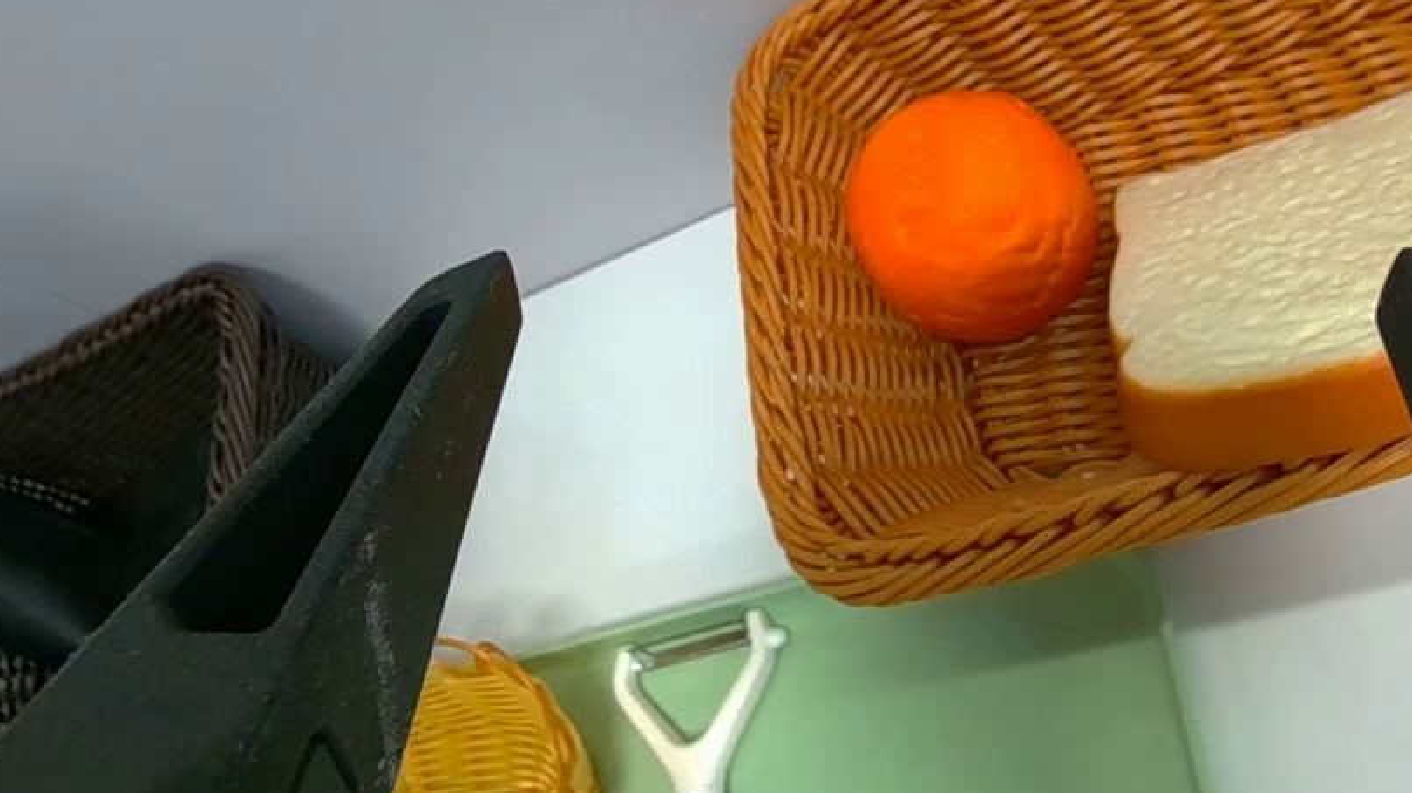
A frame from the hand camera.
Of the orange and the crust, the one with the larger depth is the orange.
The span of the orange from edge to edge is 0.068 m.
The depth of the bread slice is 0.285 m.
